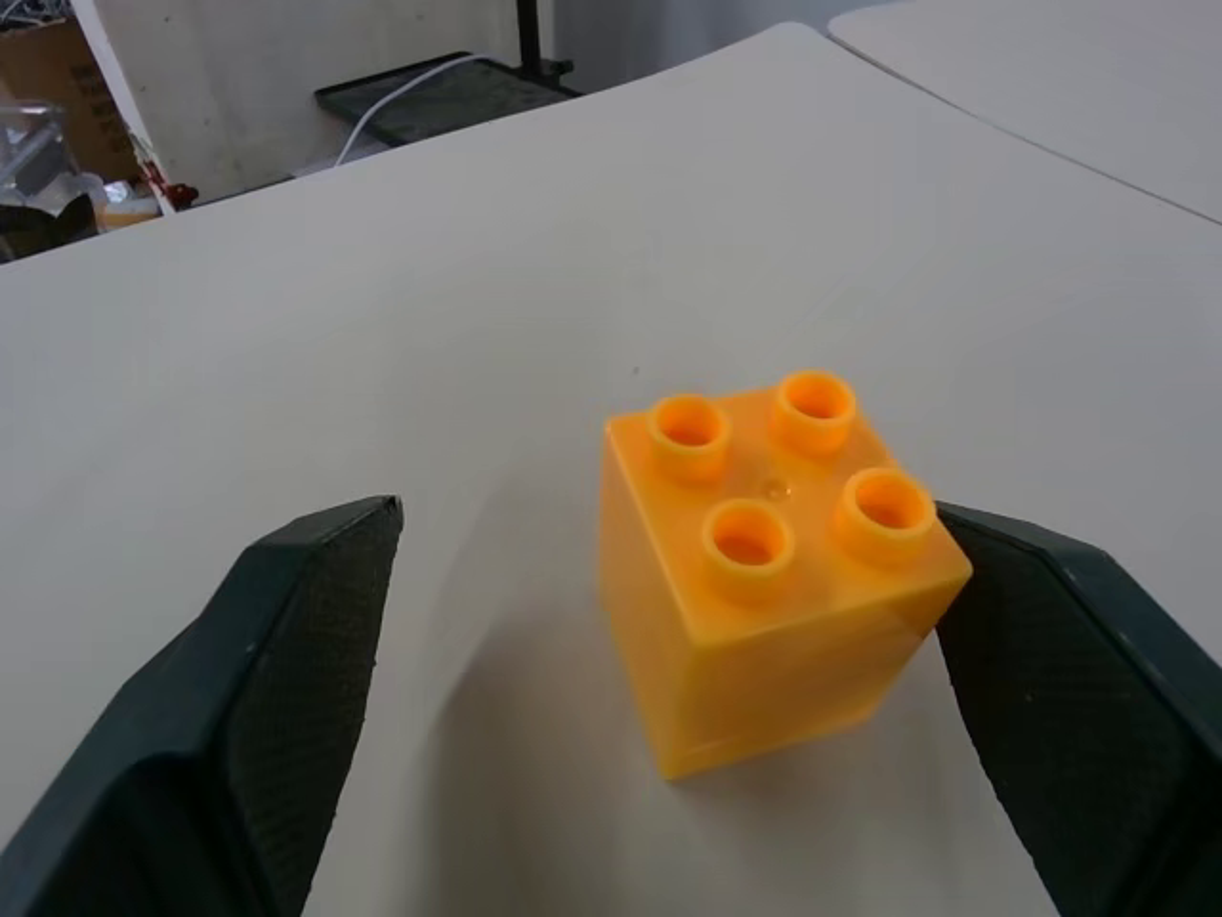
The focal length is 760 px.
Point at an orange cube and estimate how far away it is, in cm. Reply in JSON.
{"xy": [774, 564], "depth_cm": 7.5}
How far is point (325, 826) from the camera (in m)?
0.073
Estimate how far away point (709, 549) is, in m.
0.075
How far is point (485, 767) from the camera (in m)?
0.096
